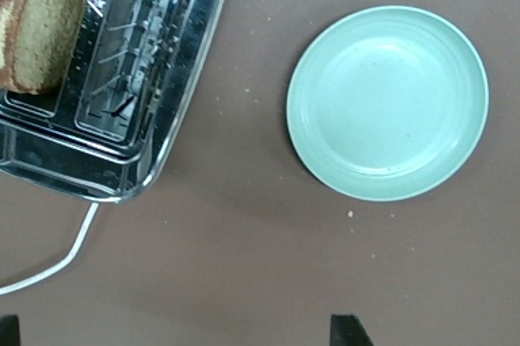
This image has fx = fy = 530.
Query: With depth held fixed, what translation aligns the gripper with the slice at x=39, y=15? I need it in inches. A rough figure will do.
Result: 4 inches left, 5 inches up
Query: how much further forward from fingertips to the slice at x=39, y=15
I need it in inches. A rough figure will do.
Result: 7 inches
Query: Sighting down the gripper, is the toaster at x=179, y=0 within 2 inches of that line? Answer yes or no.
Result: no
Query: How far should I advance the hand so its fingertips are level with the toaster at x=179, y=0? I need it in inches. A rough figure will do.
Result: 8 inches
